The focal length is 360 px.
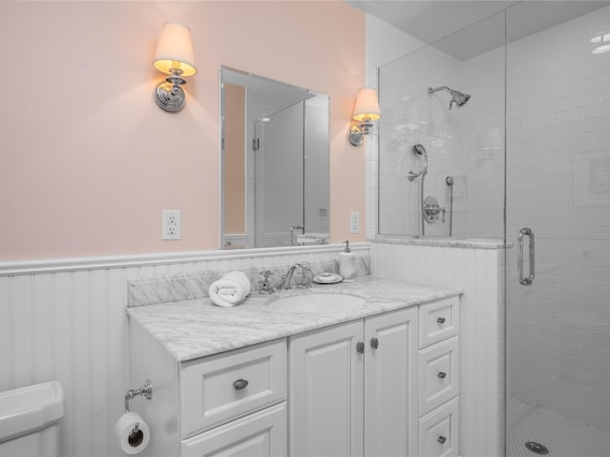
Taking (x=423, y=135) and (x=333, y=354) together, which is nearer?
(x=333, y=354)

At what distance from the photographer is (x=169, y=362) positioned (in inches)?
38.2

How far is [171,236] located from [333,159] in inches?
40.4

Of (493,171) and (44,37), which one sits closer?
(44,37)

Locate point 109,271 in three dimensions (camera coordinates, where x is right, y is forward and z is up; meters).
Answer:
(-0.74, 1.35, -0.16)

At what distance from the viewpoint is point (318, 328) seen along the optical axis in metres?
1.19

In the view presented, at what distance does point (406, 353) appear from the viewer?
57.4 inches

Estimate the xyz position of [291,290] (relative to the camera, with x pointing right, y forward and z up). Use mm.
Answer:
(-65, 1746, -303)

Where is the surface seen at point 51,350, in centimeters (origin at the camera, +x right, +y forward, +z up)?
(-88, 124, -42)

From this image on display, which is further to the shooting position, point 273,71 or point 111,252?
point 273,71

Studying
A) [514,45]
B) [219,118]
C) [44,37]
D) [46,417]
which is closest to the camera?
[46,417]

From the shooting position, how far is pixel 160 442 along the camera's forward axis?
40.9 inches

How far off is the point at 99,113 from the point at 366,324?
49.9 inches

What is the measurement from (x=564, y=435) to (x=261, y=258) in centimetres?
182

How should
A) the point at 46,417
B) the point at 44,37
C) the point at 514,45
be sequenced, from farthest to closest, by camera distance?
the point at 514,45 > the point at 44,37 > the point at 46,417

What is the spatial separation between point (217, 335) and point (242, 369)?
0.12m

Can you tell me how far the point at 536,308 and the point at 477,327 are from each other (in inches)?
16.0

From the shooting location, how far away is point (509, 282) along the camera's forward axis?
1.67 metres

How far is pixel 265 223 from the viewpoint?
1.75 meters

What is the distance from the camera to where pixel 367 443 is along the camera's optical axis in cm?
132

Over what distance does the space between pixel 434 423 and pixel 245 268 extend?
3.58 feet

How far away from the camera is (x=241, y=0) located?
1.68 metres

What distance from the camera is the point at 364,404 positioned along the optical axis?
51.7 inches
